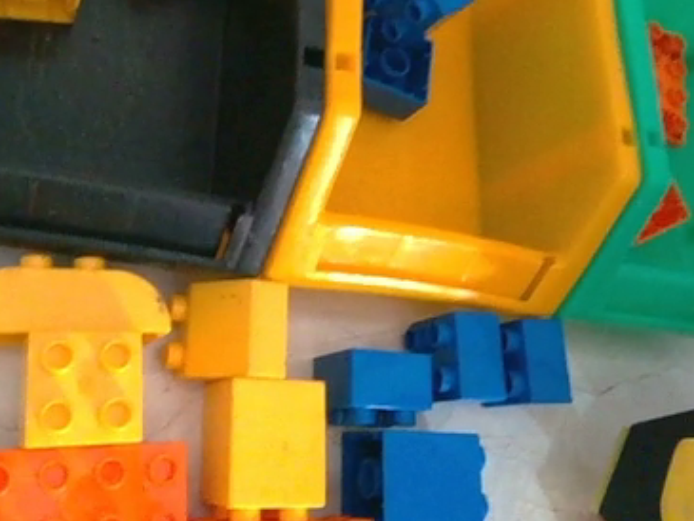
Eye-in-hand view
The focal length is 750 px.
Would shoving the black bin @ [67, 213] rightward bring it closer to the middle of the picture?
Yes
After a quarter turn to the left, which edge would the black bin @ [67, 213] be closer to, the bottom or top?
Bottom
